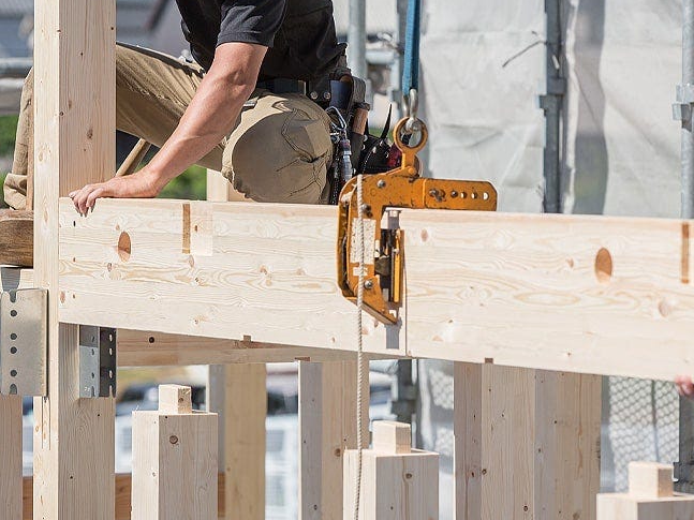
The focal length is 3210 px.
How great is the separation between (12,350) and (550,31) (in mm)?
6357

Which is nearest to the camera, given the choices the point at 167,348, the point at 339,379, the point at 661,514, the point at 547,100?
the point at 661,514

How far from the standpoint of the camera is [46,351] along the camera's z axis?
823 cm

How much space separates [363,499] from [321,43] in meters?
3.23

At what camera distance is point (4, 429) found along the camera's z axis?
8906 mm

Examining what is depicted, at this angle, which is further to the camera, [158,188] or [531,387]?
[531,387]

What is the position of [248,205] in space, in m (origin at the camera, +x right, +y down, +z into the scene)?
(-0.21, -0.12, 6.99)

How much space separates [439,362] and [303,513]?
4200 millimetres

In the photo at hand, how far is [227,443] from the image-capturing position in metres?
12.8

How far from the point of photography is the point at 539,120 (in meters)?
14.8

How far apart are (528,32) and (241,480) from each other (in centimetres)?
302

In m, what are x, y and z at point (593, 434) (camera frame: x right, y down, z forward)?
(0.79, 0.56, 10.22)

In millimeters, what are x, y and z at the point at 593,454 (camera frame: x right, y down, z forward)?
(789, 621, 10267)

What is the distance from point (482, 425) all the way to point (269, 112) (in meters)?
1.25

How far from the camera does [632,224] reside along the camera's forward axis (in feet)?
17.8

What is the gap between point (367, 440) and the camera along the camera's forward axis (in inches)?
310

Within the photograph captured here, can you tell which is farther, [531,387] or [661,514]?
[531,387]

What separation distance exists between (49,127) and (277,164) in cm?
88

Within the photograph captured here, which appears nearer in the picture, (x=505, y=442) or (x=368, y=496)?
(x=368, y=496)

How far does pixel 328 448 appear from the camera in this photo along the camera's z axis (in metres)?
11.3

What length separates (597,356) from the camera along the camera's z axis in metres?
5.58

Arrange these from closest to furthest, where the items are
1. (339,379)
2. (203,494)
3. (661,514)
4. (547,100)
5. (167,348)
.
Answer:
(661,514) < (203,494) < (167,348) < (339,379) < (547,100)

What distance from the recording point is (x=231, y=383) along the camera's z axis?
12.7 m
